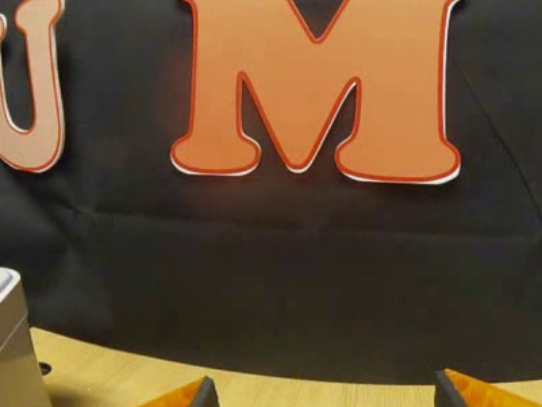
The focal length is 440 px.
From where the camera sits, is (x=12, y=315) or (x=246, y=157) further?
(x=246, y=157)

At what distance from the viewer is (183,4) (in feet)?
1.59

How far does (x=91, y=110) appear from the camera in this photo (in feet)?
1.82

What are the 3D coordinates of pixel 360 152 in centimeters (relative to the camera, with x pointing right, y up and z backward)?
(10.2, 6.7, -48.2)

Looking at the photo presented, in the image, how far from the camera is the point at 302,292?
1.835 ft

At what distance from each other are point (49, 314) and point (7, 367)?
397mm

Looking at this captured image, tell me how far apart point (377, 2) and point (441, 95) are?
5.62 inches

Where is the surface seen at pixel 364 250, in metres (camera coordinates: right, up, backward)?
(0.115, -0.067, -0.522)

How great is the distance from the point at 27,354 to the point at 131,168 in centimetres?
30.5

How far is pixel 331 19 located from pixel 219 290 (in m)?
0.42

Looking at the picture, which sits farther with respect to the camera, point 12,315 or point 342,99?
point 342,99

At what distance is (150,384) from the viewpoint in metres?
0.59

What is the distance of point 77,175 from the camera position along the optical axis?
587 millimetres

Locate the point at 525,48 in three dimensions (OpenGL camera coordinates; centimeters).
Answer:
(29.5, 20.7, -41.2)

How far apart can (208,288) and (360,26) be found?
1.421 ft

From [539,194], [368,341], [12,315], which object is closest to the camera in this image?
[12,315]

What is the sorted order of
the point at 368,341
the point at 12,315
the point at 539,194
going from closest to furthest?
1. the point at 12,315
2. the point at 539,194
3. the point at 368,341

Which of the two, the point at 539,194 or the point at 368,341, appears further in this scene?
the point at 368,341

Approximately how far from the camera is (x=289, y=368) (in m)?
0.61

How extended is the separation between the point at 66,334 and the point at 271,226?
1.539 ft

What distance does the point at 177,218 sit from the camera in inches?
22.24

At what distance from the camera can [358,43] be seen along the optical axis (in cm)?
44.9

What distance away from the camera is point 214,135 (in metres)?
0.52
